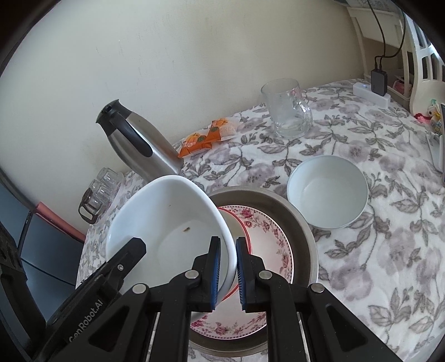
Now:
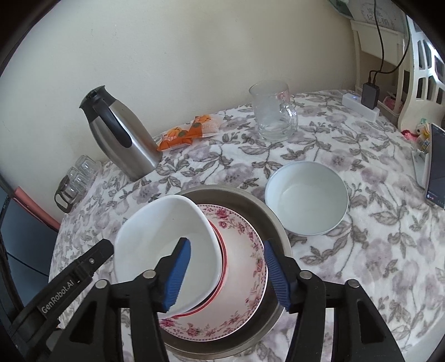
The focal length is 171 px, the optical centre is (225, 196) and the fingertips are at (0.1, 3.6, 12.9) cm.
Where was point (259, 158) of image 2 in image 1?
[279, 157]
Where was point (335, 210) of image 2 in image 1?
[356, 202]
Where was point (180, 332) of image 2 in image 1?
[208, 331]
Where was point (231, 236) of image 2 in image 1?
[257, 235]
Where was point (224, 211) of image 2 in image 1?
[249, 210]
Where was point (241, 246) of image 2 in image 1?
[267, 244]
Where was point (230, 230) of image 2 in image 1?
[256, 229]
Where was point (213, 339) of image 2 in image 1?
[240, 337]
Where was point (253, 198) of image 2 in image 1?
[276, 196]
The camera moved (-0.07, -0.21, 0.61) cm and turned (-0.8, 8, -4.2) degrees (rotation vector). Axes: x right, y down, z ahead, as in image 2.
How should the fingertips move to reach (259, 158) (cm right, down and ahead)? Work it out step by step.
In image 1: (279, 157)
Lens distortion: small
Without the rotation = (279, 157) rotated by (0.8, -8, 4.2) degrees = (257, 159)
Disparity in x = 257 - 259 = -2 px, too small to triangulate
Estimated depth ~ 32.7 cm
Right of the camera ~ 6.7 cm
Down from the camera ~ -7.4 cm
From the fingertips = (right, down, depth) - fingertips = (6.7, -7.4, 32.7) - (0.1, 3.6, 12.9) = (6.6, -11.0, 19.8) cm
Would the fingertips close on that exact spot? no
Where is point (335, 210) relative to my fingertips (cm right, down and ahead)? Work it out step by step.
In image 1: (356, 202)
Lens distortion: too large to triangulate
Estimated depth ~ 19.3 cm
Right of the camera ~ 14.5 cm
Down from the camera ~ 1.8 cm
From the fingertips = (right, down, depth) - fingertips = (14.5, 1.8, 19.3) - (0.1, 3.6, 12.9) = (14.4, -1.8, 6.4) cm
Would the fingertips close on that exact spot? no
